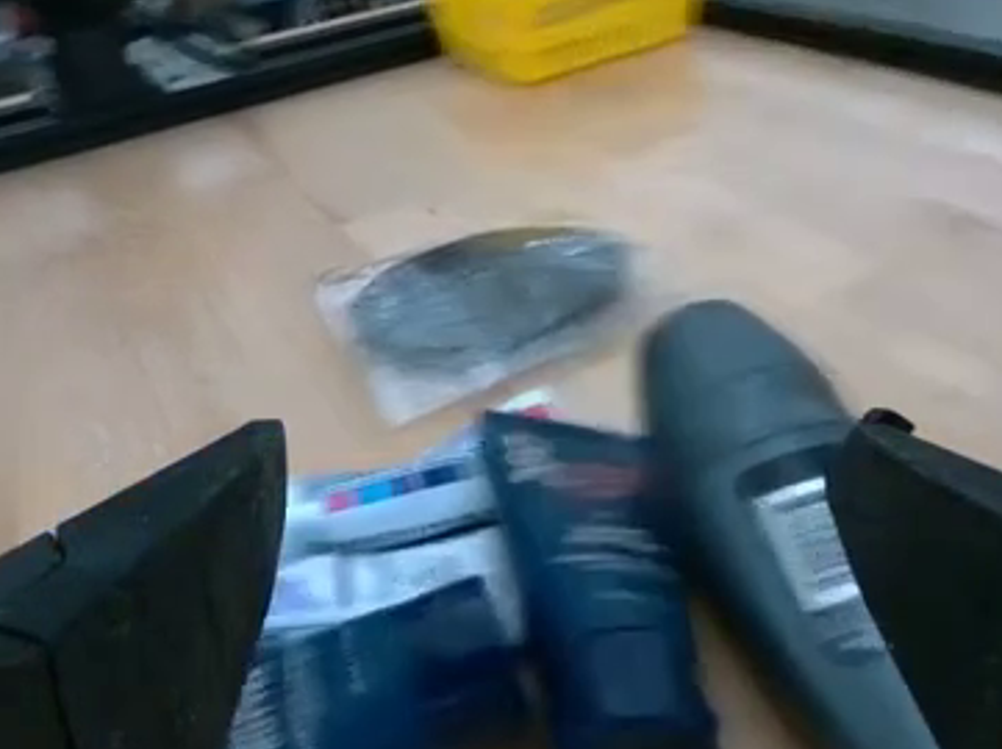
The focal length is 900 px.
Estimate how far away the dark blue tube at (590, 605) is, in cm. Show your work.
Real size ≈ 3.1 cm
Opposite edges: (523, 621), (680, 585)
Size in the image = sqrt((680 - 523)^2 + (621 - 585)^2) = 161 px
Depth = focal length * real size / size in the image = 900 * 3.1 / 161 = 17.3 cm
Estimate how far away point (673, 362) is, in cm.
20.6
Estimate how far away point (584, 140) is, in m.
0.438
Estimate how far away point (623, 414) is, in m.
0.251
